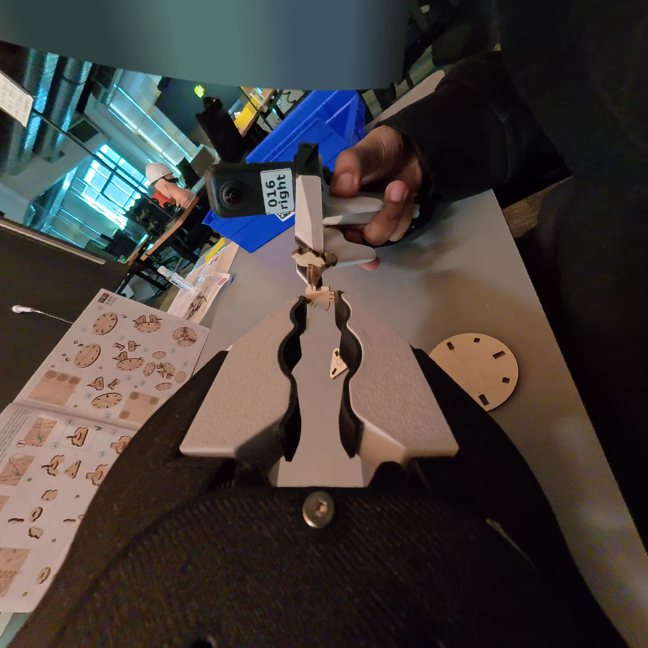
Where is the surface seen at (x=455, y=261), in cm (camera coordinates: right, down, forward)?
(10.7, -5.0, 22.0)

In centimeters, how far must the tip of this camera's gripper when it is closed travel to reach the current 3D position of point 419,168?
16.5

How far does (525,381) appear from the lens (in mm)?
148

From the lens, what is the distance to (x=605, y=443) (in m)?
0.121

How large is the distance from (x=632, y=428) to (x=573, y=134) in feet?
0.481

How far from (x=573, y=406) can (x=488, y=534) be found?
0.407 ft

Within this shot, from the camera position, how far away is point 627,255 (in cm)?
13.3

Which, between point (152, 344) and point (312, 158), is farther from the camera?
point (152, 344)

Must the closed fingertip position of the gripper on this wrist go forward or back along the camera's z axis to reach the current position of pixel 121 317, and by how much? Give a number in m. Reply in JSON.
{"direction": "forward", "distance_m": 0.264}

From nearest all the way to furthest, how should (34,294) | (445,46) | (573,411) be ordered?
1. (573,411)
2. (34,294)
3. (445,46)

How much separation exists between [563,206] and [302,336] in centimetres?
24.1

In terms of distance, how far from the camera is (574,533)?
11.1 centimetres

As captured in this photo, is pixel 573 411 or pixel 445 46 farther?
pixel 445 46

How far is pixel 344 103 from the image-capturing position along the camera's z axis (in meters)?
0.484

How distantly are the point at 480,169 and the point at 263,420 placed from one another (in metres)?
0.260

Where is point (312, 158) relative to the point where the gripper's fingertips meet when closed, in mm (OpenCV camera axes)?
(-8, -99, 34)

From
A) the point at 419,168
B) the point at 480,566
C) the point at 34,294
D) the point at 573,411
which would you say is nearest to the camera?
the point at 480,566

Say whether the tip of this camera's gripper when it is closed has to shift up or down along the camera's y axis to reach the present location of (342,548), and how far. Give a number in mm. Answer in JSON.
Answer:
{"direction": "down", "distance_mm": 52}

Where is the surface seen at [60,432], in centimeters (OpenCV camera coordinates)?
(-31.7, 13.1, 32.7)

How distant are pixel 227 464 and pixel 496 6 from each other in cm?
24.6

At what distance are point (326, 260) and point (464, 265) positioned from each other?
0.125 metres

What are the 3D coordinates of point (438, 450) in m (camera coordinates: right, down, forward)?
(0.027, 0.030, 0.064)

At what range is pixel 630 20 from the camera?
9.2cm

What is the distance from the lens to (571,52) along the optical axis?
0.386ft

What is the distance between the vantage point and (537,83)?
0.144 meters

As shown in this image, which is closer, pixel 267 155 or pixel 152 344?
pixel 152 344

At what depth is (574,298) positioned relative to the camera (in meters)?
0.154
